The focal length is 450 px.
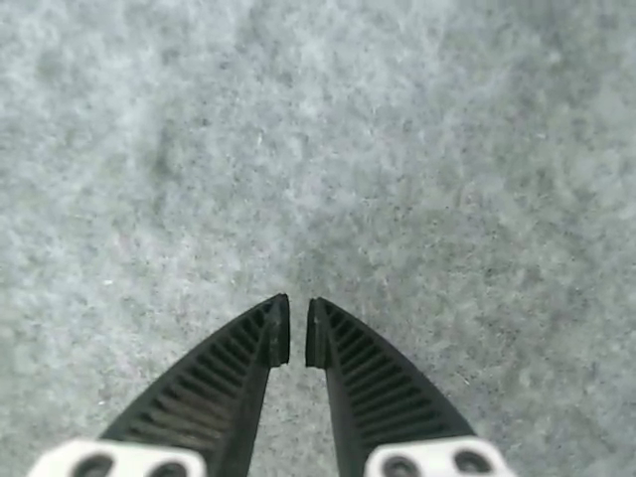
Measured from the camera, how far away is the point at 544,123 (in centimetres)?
13.2

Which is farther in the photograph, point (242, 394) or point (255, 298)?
point (255, 298)

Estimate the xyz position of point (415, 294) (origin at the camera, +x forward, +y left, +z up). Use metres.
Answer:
(0.136, -0.027, -0.017)

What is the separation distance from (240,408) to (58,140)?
0.089 m

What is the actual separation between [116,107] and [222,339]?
0.069 m

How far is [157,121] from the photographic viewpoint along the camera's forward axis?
0.404 feet

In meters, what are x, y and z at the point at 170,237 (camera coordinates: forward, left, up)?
(0.128, 0.045, 0.001)

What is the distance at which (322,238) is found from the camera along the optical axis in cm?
13.2

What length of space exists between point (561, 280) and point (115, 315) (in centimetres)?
13.4

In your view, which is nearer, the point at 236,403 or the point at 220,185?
the point at 236,403

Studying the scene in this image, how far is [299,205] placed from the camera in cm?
13.0

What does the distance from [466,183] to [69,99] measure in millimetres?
113

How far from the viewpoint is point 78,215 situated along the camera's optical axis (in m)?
0.125

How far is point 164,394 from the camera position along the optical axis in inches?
3.44

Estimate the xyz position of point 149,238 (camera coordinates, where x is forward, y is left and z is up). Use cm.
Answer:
(12.8, 5.1, 0.0)

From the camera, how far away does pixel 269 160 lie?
0.127m

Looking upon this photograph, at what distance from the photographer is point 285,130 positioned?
12.6 cm

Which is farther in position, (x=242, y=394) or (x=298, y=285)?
(x=298, y=285)

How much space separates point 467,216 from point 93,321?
11.4 centimetres

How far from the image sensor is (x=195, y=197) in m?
0.127

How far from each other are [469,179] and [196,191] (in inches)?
3.12
